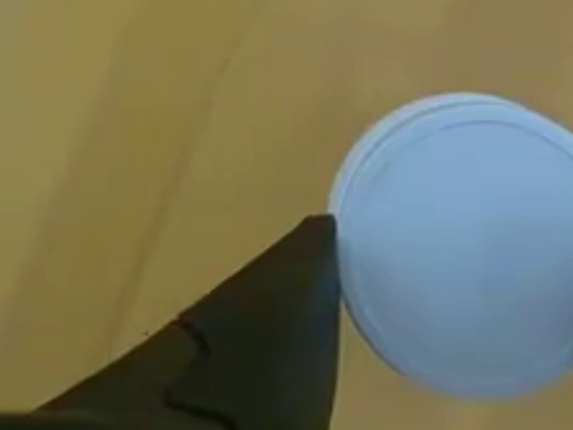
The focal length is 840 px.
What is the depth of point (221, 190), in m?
0.197
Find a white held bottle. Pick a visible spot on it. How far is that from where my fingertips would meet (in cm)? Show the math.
Where the fingertips would meet: pixel (480, 249), depth ≈ 10.9 cm
White held bottle: pixel (474, 277), depth ≈ 10.0 cm
Ahead = object depth - fingertip depth = 10.0 - 10.9 = -0.9 cm
Right of the fingertips ≈ -0.1 cm
Down from the fingertips ≈ 0.2 cm
Distance = sqrt(ahead^2 + right^2 + down^2) = sqrt((-0.9)^2 + (-0.1)^2 + 0.2^2) = 0.9 cm
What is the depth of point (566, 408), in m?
0.200
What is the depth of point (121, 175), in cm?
19.5
